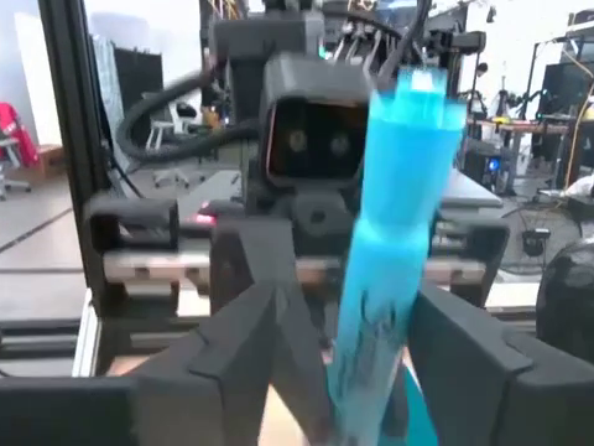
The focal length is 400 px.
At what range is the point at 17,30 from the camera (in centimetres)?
438.0

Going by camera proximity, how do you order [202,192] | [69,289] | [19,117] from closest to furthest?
1. [202,192]
2. [69,289]
3. [19,117]

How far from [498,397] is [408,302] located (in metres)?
0.03

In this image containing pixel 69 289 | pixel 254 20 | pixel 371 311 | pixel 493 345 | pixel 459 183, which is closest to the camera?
pixel 493 345

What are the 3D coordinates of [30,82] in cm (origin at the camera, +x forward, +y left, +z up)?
(451.5, 297.3, 156.8)

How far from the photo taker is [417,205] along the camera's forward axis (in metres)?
0.08

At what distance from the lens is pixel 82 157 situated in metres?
0.47

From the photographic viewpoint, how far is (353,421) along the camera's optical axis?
104 millimetres

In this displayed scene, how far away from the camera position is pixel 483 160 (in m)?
4.56

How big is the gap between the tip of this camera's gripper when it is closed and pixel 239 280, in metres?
0.05

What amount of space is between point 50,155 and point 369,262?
18.412 ft

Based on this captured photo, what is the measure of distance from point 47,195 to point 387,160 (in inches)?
209.52

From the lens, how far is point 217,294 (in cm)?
15.8

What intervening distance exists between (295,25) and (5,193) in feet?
17.52

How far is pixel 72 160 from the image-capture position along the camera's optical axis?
47.1cm

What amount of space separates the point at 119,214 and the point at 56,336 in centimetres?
54.0

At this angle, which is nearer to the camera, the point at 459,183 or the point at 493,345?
the point at 493,345

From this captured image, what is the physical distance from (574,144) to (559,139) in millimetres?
213

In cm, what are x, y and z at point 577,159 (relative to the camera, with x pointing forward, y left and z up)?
(400.5, -286.3, 65.0)

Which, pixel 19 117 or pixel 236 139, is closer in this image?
pixel 236 139

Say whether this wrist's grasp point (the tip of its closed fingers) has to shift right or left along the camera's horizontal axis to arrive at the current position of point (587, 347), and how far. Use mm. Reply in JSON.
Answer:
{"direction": "right", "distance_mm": 142}

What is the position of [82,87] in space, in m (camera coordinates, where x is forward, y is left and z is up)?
(0.452, 0.240, 0.151)

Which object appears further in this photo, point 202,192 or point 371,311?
point 202,192

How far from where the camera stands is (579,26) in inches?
156.34

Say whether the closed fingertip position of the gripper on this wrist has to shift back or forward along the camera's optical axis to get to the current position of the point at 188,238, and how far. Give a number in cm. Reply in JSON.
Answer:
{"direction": "forward", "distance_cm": 6.5}

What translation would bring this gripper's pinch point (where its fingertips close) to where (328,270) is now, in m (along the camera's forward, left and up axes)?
(0.066, -0.001, -0.001)

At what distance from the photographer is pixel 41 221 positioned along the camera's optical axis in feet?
12.35
